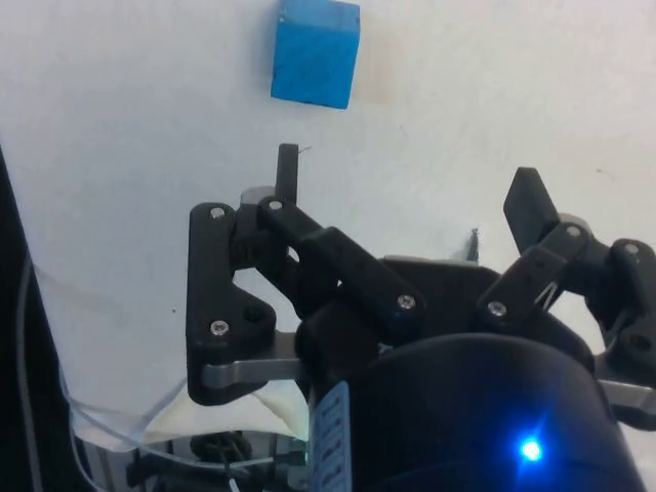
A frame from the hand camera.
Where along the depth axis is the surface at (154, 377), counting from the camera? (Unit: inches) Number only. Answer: 25.9
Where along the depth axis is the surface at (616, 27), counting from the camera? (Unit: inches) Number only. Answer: 16.1
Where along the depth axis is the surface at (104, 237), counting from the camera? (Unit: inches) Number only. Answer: 21.2
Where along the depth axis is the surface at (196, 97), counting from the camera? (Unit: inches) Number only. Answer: 17.8
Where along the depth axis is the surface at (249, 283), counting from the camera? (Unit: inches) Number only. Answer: 22.4
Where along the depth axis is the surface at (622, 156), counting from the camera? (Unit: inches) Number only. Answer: 18.4
